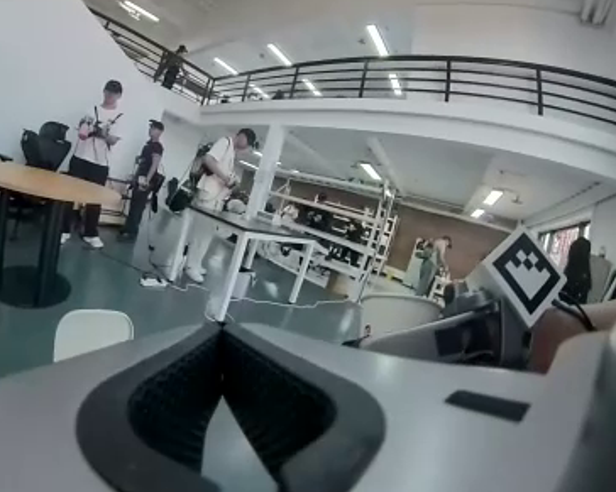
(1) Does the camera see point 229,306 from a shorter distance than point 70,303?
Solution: no
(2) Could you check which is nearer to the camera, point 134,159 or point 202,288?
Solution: point 202,288
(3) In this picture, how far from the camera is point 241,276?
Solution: 2.31m
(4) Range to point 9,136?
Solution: 1.27m
